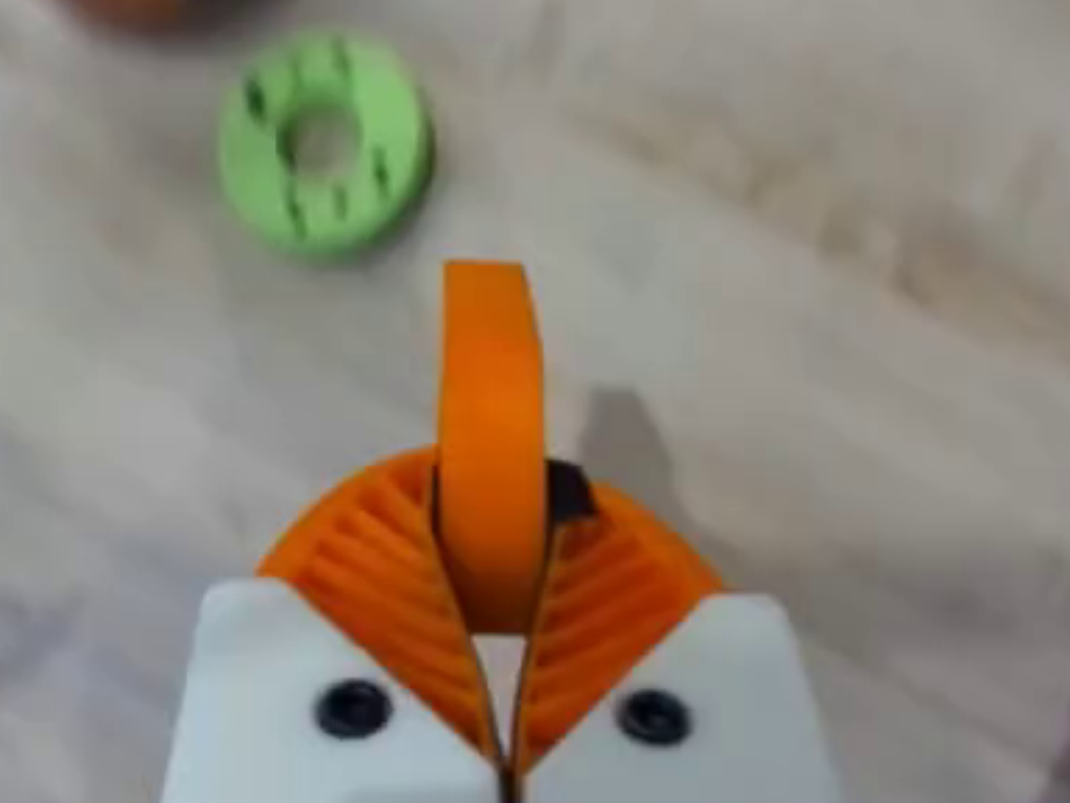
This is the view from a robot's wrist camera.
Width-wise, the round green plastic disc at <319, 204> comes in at 8.9 centimeters.
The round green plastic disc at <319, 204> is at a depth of 41.8 centimeters.
